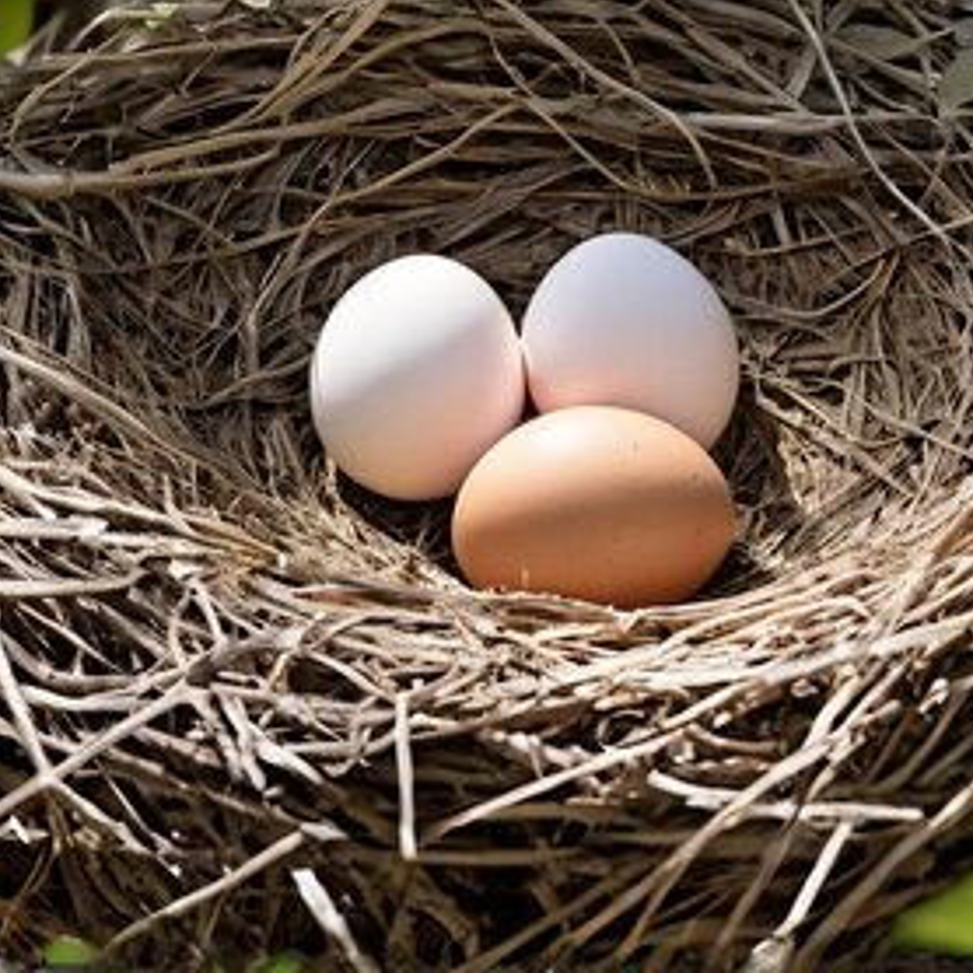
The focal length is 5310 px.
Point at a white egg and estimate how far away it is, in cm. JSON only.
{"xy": [414, 376], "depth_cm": 115.6}
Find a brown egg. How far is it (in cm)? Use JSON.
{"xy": [596, 509], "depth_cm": 111.1}
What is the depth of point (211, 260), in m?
1.196
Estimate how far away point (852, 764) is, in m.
0.965
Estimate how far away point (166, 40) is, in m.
1.193
